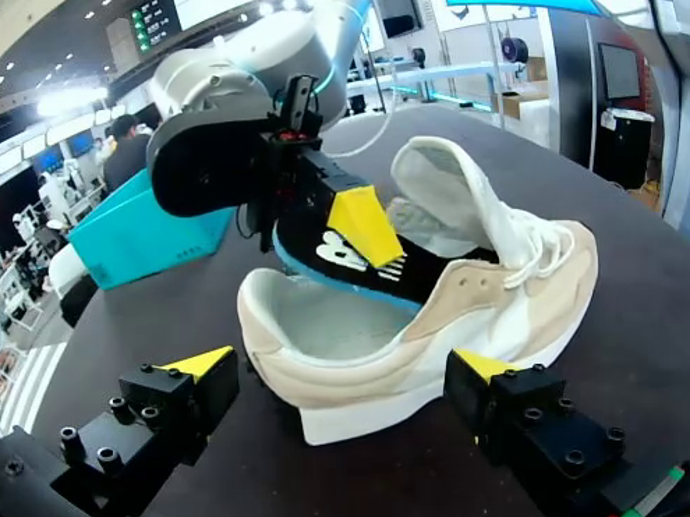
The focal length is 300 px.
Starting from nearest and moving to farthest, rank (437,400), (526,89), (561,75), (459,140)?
1. (437,400)
2. (459,140)
3. (561,75)
4. (526,89)

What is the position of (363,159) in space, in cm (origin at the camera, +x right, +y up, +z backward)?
(3.9, 21.3, -61.1)

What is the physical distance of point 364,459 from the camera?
0.165 m

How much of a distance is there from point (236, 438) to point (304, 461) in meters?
0.062

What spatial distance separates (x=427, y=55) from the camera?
14.384ft

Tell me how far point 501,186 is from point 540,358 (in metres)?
0.306

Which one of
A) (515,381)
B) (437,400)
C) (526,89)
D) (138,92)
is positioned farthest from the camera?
(138,92)

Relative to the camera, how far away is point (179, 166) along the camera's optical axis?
14.7 cm

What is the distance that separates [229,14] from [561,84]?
20.214ft

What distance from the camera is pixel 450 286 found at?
129 mm

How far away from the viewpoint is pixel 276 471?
167mm

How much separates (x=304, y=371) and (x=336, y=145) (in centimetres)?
70.8

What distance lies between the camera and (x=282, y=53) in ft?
0.724

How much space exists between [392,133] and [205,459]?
77.8 centimetres

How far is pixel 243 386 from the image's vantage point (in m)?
0.234

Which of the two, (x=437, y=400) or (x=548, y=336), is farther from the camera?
(x=437, y=400)

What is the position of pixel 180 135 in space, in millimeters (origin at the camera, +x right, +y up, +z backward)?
(-93, 68, -137)

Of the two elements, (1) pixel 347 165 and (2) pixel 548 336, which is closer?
(2) pixel 548 336

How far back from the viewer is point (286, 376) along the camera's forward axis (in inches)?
5.39

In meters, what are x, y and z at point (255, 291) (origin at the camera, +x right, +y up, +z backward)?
(-0.048, -0.018, -0.152)

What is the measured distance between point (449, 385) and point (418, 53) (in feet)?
18.613

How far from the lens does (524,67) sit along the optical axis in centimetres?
194.0

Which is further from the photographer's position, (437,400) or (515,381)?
(437,400)
